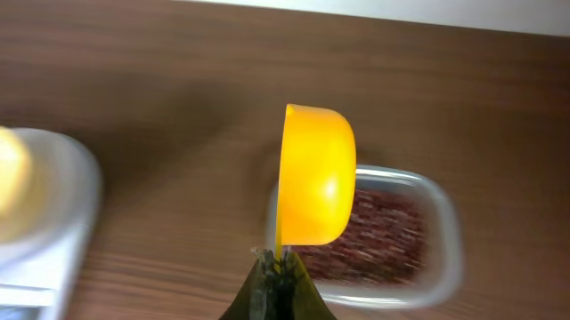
How close are the fingertips to the yellow scoop at pixel 313,174, distance-wise? Report lengths in cm.
=> 3.3 centimetres
